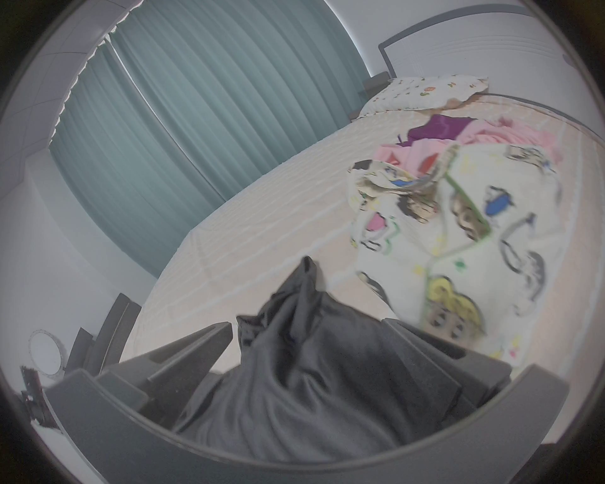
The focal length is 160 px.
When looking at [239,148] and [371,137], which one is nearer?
[371,137]

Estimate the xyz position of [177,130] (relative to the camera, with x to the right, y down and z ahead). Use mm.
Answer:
(-1040, -939, 986)

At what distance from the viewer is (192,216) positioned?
1.461m

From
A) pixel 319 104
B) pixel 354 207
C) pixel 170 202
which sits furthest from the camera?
pixel 170 202

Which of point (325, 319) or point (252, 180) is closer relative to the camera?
point (325, 319)

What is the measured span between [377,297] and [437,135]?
272mm

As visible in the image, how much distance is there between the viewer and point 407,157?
0.207 metres

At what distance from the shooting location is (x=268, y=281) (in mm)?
258

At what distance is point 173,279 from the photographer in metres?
0.570

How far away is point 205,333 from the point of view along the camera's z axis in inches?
2.68

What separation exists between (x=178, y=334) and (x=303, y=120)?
4.982ft

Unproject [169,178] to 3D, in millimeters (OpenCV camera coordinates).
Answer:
(-1229, -594, 1196)

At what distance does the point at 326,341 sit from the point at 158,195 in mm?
1908

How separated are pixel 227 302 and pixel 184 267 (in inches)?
18.45

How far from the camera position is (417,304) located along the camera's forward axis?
82 mm

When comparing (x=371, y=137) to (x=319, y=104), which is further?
(x=319, y=104)

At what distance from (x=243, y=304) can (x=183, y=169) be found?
153.3 centimetres

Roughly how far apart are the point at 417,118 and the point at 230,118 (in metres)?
1.284

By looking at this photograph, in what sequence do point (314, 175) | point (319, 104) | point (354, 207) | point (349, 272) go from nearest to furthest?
point (349, 272)
point (354, 207)
point (314, 175)
point (319, 104)

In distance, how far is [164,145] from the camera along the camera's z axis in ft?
3.348

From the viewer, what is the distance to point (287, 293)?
187 millimetres

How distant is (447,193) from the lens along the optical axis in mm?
92

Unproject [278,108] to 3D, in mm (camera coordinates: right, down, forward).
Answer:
(-184, -1066, 1069)
